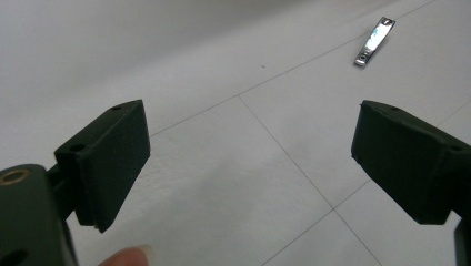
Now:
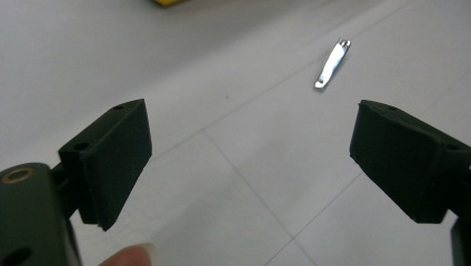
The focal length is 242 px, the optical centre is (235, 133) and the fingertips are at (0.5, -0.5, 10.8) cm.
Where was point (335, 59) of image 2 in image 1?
[376, 39]
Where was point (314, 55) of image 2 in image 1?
[355, 33]
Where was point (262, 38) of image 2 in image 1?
[299, 14]
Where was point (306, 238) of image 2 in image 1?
[346, 210]
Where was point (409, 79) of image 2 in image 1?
[459, 61]
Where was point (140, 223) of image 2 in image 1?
[169, 180]
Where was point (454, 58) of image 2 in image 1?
out of view
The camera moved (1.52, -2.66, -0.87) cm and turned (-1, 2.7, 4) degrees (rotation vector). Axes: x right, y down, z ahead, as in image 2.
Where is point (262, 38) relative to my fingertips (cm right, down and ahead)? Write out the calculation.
Same point in image 1: (299, 14)
Lens distortion: small
Corrected for the turn = (299, 14) rotated by (1, -2.7, -4) degrees = (279, 6)
Disparity in y = 6 - 38 = -32 px
Pixels from centre = 6 - 133 = -127 px
Depth = (focal length * move down - pixels from centre * move ahead) / disparity = (242 * (-2.66) - (-127) * (-0.87)) / (-32) = (-643.72 - 110.49) / (-32) = -754.21 / (-32) = 23.6 cm
Right of the camera = (x - centre x) * depth / focal length = (262 - 235) * 23.6 / 242 = 2.6 cm
Down from the camera = (y - centre y) * depth / focal length = (38 - 133) * 23.6 / 242 = -9.3 cm
Offset = (right, down, depth) - fingertips = (2.6, -9.3, 23.6) - (0.5, -0.5, 10.8) = (2.1, -8.8, 12.8) cm
Between the fingers? no
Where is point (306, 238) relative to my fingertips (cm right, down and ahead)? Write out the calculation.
Same point in image 1: (346, 210)
Lens distortion: small
Corrected for the turn = (346, 210) rotated by (1, -2.7, -4) degrees = (337, 197)
Disparity in y = 197 - 238 = -41 px
Pixels from centre = 197 - 133 = 64 px
Depth = (focal length * move down - pixels from centre * move ahead) / disparity = (242 * (-2.66) - 64 * (-0.87)) / (-41) = (-643.72 - (-55.68)) / (-41) = -588.04 / (-41) = 14.3 cm
Right of the camera = (x - centre x) * depth / focal length = (306 - 235) * 14.3 / 242 = 4.2 cm
Down from the camera = (y - centre y) * depth / focal length = (238 - 133) * 14.3 / 242 = 6.2 cm
Offset = (right, down, depth) - fingertips = (4.2, 6.2, 14.3) - (0.5, -0.5, 10.8) = (3.7, 6.7, 3.5) cm
Between the fingers? no
